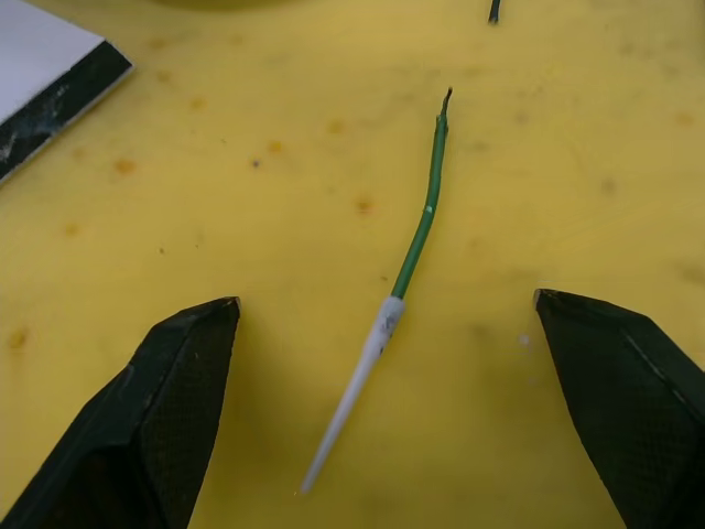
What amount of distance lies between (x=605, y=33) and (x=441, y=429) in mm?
145

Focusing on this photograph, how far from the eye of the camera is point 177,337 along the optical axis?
0.247 feet

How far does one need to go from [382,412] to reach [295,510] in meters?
0.026

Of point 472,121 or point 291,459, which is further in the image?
point 472,121

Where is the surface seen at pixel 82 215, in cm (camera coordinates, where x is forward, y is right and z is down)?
(12.2, -7.6, -1.3)

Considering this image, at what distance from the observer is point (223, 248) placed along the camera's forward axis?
0.114 metres

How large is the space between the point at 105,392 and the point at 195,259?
5.3 cm

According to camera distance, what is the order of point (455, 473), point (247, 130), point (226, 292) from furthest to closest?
point (247, 130)
point (226, 292)
point (455, 473)

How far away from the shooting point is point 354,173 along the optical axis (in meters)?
0.124

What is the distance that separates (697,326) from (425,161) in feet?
0.256

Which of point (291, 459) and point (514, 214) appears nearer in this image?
point (291, 459)

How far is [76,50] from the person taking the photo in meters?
0.140

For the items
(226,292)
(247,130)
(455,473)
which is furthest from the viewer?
(247,130)

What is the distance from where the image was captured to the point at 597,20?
0.497 ft

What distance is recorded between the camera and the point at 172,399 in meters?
0.067

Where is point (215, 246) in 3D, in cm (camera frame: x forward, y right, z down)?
(11.5, -3.6, -0.4)

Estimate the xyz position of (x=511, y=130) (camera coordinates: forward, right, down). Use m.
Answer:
(0.128, 0.048, -0.039)

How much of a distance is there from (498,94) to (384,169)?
1.85 inches

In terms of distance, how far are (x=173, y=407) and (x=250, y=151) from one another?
8.3 cm

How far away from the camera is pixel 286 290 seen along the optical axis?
0.355 ft

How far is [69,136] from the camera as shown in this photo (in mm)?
135

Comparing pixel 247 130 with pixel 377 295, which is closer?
pixel 377 295

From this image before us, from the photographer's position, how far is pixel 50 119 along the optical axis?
0.438ft
